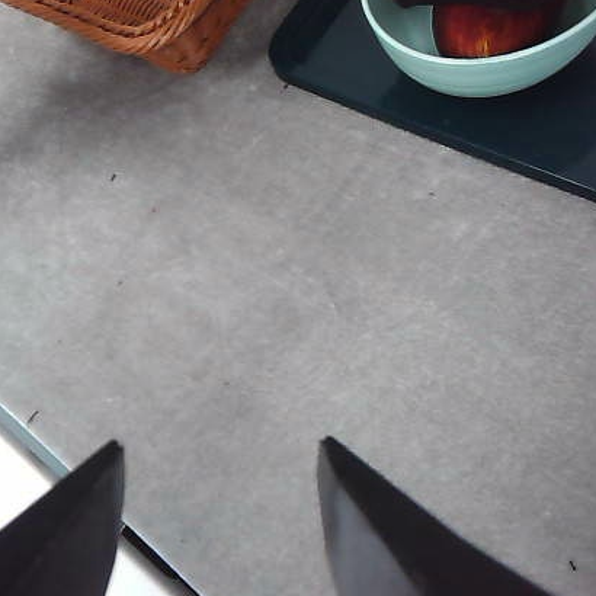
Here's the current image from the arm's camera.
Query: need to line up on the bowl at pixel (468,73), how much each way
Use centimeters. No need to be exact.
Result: 11 cm right and 6 cm up
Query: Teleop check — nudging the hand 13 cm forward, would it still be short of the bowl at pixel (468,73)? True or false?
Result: true
